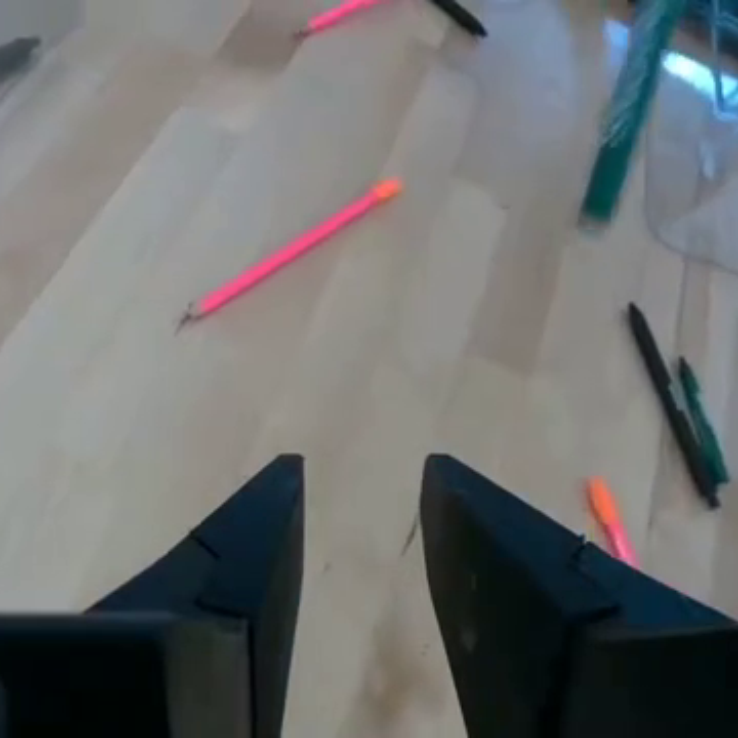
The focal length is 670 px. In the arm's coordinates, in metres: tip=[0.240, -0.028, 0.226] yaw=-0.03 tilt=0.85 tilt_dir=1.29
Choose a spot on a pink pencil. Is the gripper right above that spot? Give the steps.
Pink pencil: at (388, 187)
Where the gripper would land: (192, 634)
Error right in the picture ≈ 0.108 m
Error up in the picture ≈ 0.286 m
Picture right, in the arm's axes = (cos(yaw), sin(yaw)) = (cos(-0.03), sin(-0.03)) = (1.000, -0.030)
Picture up, in the arm's axes = (-sin(yaw), cos(yaw)) = (0.030, 1.000)
Move = error right * picture right + error up * picture up = 0.108 * (1.000, -0.030) + 0.286 * (0.030, 1.000) = (0.117, 0.283) m
New position = tip + move = (0.240, -0.028) + (0.117, 0.283) = (0.357, 0.255) m
Length of the move = sqrt(0.117^2 + 0.283^2) = 0.306 m
Lined up (within 0.02 m)? 0.306 >= 0.02, so no
